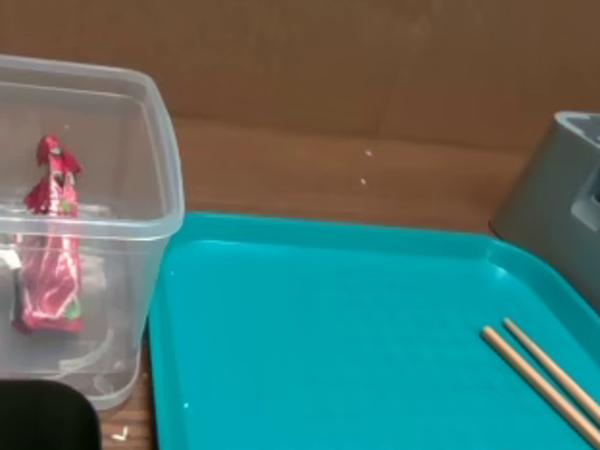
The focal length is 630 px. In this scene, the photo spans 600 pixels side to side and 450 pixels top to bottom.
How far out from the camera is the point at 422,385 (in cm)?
36.7

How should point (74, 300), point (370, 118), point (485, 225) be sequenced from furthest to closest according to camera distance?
point (370, 118) > point (485, 225) > point (74, 300)

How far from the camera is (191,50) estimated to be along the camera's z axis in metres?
0.58

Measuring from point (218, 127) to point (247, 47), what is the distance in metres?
0.08

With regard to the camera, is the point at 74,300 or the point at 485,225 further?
the point at 485,225

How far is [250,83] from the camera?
614 mm

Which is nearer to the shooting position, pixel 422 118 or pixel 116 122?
pixel 116 122

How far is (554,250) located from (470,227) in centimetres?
7.1

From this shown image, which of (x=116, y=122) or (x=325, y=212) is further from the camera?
(x=325, y=212)

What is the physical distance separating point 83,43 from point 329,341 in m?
0.36

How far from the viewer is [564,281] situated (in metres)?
0.48

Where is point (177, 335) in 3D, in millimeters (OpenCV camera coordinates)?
(-69, 63, 346)

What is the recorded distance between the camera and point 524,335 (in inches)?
16.79

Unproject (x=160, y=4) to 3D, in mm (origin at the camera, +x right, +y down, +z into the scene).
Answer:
(-124, -196, 552)

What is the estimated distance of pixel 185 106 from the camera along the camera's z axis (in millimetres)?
609

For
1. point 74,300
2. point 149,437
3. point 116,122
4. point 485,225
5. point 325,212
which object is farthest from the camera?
point 485,225

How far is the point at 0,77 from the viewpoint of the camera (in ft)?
1.17

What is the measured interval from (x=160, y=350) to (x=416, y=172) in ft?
1.25

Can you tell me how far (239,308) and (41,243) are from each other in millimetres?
169

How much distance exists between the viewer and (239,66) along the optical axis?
60.3cm

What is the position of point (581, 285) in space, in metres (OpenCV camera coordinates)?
(0.197, 0.044, 0.486)

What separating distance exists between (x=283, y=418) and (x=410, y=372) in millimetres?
92

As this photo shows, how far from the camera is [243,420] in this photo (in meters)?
0.31
